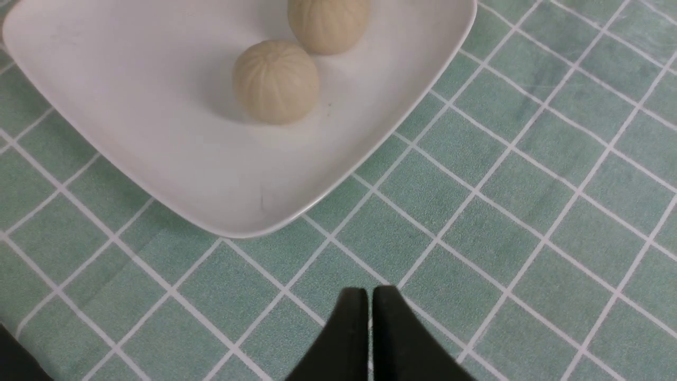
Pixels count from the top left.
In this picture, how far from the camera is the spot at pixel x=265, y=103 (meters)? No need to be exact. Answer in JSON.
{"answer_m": 0.27}

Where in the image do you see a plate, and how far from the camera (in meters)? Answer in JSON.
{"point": [133, 105], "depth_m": 0.30}

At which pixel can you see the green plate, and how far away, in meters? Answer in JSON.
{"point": null, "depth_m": null}

